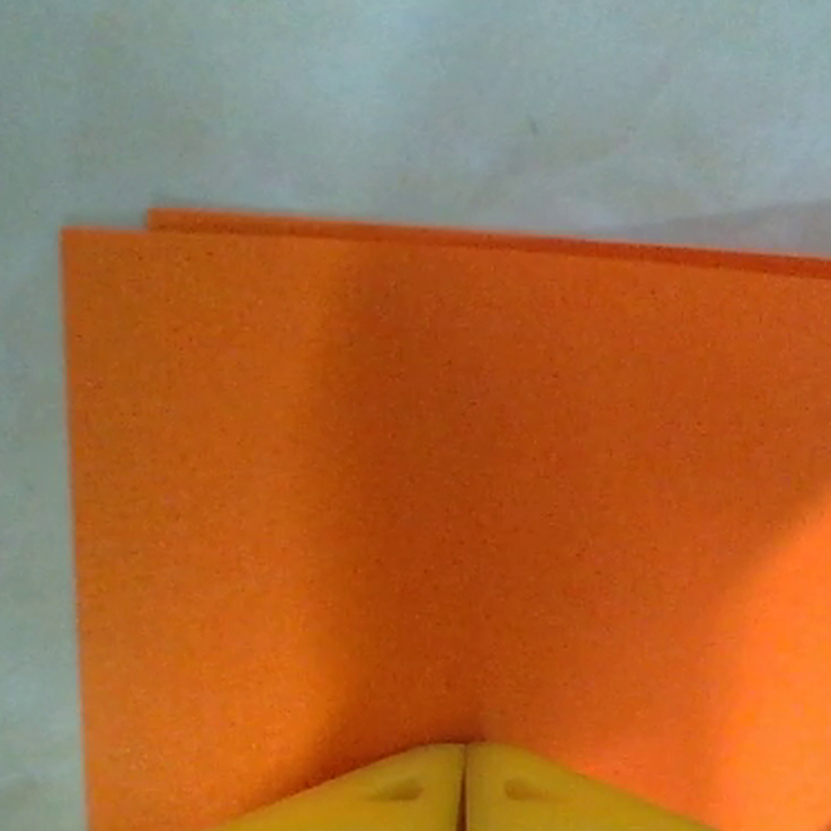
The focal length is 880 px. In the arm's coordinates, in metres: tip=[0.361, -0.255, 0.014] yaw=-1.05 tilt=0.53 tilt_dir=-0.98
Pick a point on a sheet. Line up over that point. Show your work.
Sheet: at (537, 526)
Going straight down, the gripper lands at: (461, 785)
Error right in the image ≈ 0.007 m
Error up in the image ≈ 0.031 m
Image right, in the arm's axes = (cos(yaw), sin(yaw)) = (cos(-1.05), sin(-1.05)) = (0.498, -0.867)
Image up, in the arm's axes = (-sin(yaw), cos(yaw)) = (0.867, 0.498)
Move = error right · image right + error up · image up = 0.007 · (0.498, -0.867) + 0.031 · (0.867, 0.498) = (0.030, 0.009) m
Goal = tip + move = (0.361, -0.255) + (0.030, 0.009) = (0.391, -0.246) m
Length of the move = √(0.030² + 0.009²) = 0.031 m
Lined up before moving (within 0.02 m)? 0.031 ≥ 0.02, so no
